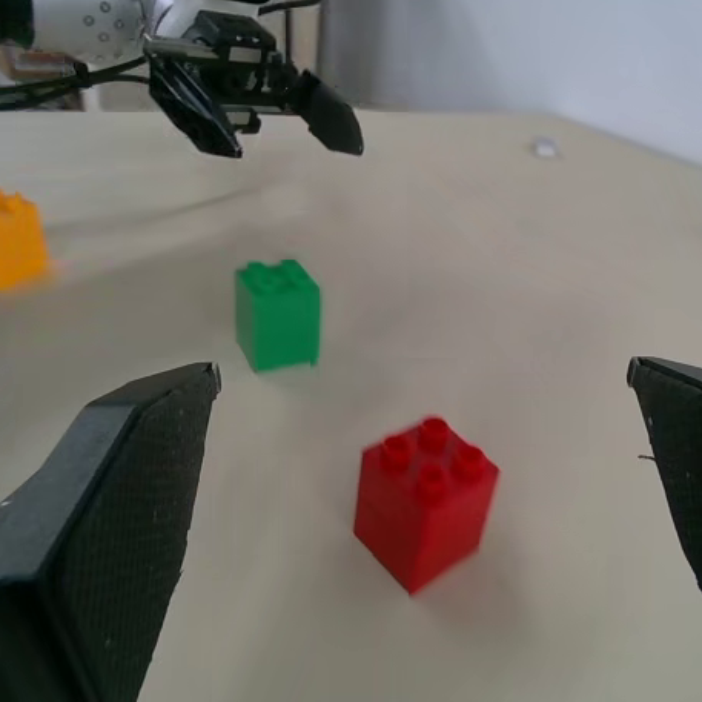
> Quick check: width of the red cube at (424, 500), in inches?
Something like 2 in.
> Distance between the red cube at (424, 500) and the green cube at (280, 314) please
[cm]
I get 12 cm.
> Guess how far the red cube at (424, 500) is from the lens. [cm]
17 cm.
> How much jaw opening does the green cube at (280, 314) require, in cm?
About 4 cm.
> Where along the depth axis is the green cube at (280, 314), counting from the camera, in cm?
It's about 27 cm away.
